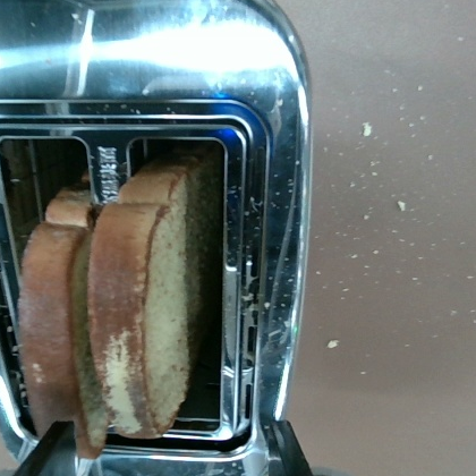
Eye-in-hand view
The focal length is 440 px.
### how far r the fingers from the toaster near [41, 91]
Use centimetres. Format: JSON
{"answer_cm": 13.5}

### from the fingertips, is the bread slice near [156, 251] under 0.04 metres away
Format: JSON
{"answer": false}

